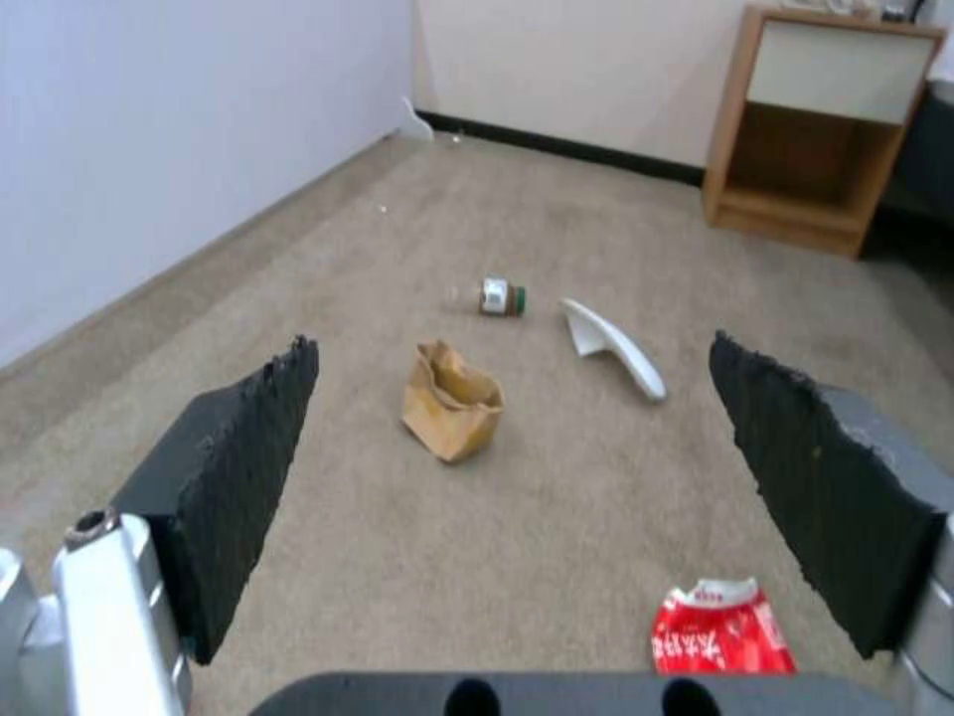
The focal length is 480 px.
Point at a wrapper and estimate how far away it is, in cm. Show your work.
Pixel: (719, 632)
Endpoints: (652, 626), (777, 626)
Apparent span = 777 - 652 = 125 px
Real span: about 14.2 cm
Distance = focal length * real span / apparent span = 480 * 14.2 / 125 = 54.5 cm
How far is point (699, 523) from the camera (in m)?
0.672
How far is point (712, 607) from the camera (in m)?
0.521
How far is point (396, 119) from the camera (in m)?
1.816
